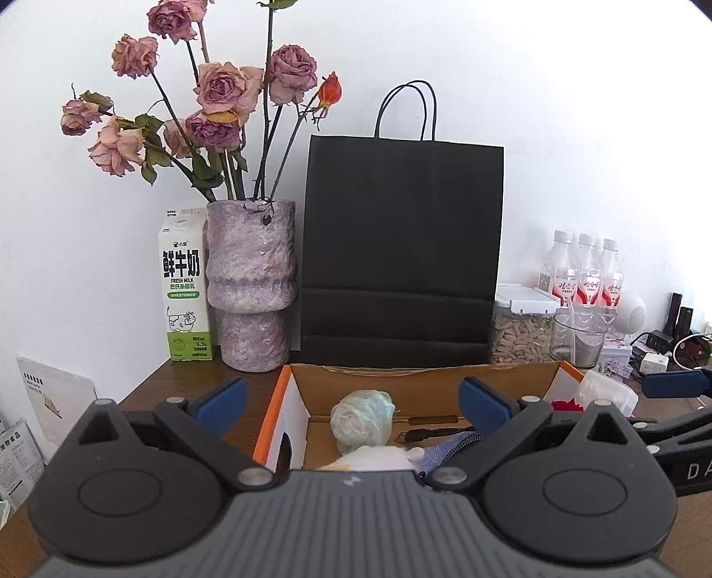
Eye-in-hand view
How far off is the surface at [183, 287] from whoever took this picture? 0.444 meters
What distance is the surface at [629, 218] from the camera at? 0.480 meters
the depth at the surface at [463, 126]? 0.463 meters
Depth estimate for the surface at [561, 68], please. 0.416 meters
What's the range from the camera to the surface at [527, 99]? 0.441 meters
